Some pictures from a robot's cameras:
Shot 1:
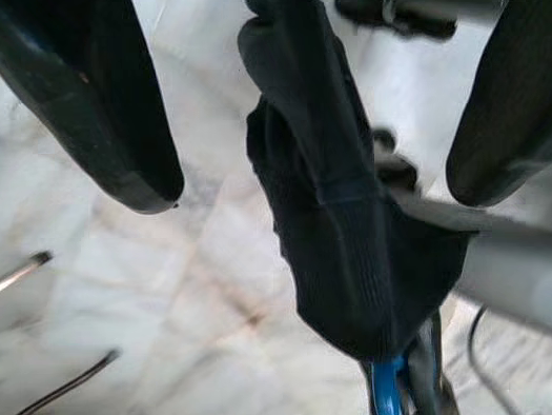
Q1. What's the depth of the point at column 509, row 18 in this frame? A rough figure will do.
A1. I'd say 76 mm.

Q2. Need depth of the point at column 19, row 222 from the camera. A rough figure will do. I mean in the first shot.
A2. 967 mm from the camera.

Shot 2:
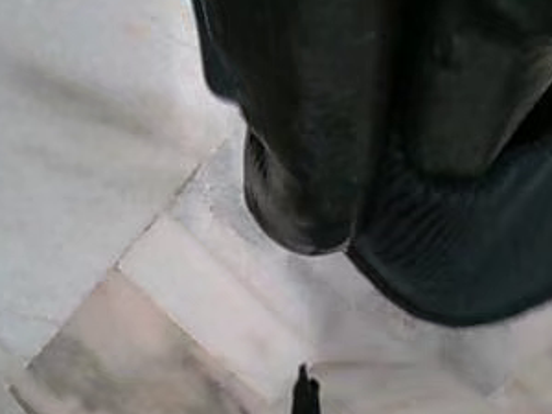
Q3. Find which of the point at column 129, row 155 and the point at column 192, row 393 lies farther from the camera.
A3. It would be the point at column 192, row 393.

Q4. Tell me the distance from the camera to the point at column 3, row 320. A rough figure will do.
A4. Depth: 1031 mm.

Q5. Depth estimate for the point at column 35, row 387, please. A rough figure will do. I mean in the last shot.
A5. Close to 1080 mm.

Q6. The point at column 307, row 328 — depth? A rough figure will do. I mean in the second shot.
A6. That's 997 mm.

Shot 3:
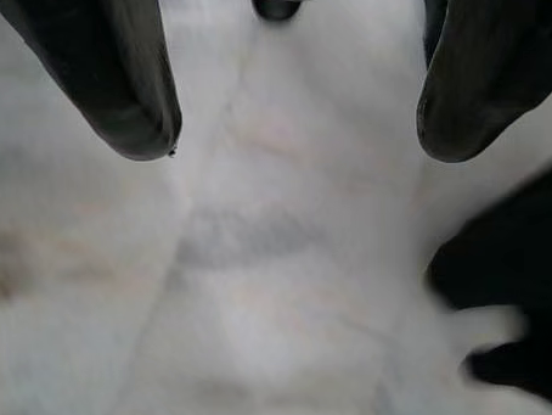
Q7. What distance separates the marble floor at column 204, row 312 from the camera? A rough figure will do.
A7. About 653 mm.

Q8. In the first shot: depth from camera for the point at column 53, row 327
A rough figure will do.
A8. Depth: 1072 mm.

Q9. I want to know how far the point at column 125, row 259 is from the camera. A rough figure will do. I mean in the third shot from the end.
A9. 1020 mm or so.

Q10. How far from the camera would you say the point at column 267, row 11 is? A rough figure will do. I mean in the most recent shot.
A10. The depth is 607 mm.

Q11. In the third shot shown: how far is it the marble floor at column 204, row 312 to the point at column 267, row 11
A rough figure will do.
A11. About 394 mm.

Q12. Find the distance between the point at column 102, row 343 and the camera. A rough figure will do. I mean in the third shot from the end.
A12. Approximately 1111 mm.

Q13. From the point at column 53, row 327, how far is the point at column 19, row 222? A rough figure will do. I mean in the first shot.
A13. That's roughly 286 mm.

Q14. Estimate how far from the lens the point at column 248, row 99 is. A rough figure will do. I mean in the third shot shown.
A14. It's about 630 mm away.

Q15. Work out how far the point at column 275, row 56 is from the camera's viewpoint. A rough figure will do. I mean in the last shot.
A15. About 626 mm from the camera.

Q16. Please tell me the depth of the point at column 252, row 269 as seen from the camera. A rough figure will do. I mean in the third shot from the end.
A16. It's about 1067 mm away.

